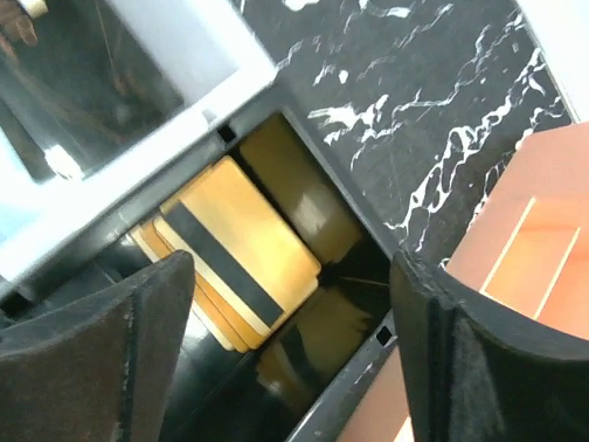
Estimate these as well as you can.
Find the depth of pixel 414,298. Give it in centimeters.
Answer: approximately 11.4 cm
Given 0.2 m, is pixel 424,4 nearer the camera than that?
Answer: no
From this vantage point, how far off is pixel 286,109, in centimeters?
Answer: approximately 18.6 cm
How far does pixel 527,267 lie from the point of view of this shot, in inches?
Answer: approximately 12.1 in
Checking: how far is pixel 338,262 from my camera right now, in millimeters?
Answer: approximately 251 mm
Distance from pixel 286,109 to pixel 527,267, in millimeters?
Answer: approximately 217 mm
